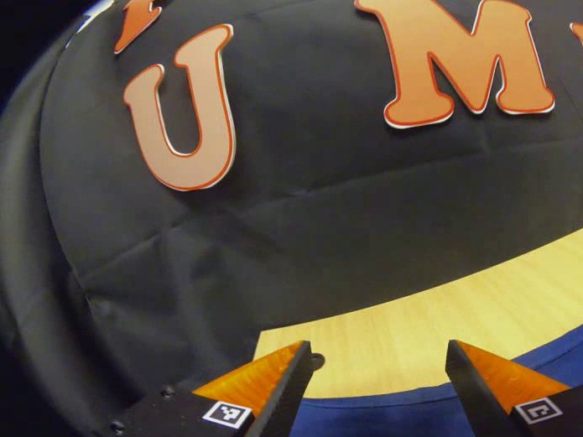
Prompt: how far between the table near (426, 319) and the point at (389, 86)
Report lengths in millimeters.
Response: 493 millimeters.

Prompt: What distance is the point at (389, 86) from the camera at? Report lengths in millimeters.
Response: 348 millimeters.

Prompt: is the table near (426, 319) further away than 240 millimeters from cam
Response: Yes.

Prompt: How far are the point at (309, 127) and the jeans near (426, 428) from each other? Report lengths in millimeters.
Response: 518 millimeters.

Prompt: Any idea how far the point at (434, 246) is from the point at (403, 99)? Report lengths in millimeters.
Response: 322 millimeters.

